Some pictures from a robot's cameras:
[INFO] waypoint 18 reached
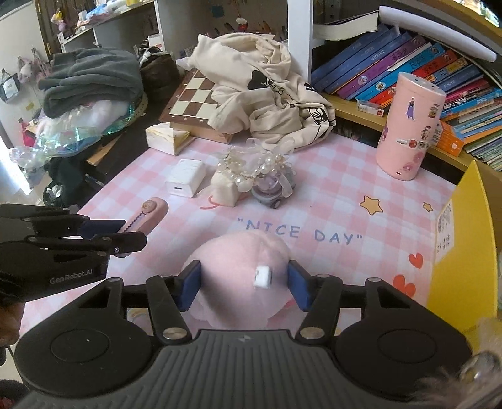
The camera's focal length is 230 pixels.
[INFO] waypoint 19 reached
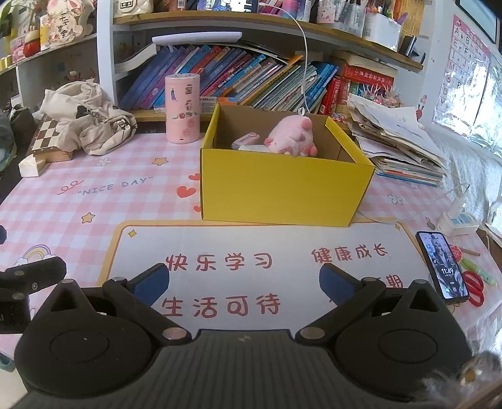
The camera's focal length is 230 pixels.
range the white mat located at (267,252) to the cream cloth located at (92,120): 51.8 cm.
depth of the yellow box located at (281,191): 32.0 cm.
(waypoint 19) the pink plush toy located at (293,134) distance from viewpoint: 39.6 cm.
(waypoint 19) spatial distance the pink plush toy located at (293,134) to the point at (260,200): 15.1 cm.
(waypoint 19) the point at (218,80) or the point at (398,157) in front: The point at (398,157).
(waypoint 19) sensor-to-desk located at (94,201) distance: 36.3 cm.
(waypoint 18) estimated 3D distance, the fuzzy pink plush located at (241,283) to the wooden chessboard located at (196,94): 38.9 cm.
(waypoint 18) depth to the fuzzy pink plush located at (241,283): 12.1 cm.
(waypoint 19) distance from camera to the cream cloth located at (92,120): 46.5 cm.
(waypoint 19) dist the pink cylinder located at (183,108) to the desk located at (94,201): 28.1 cm.
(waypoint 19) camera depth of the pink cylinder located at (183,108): 48.9 cm.
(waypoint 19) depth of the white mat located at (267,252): 32.0 cm.
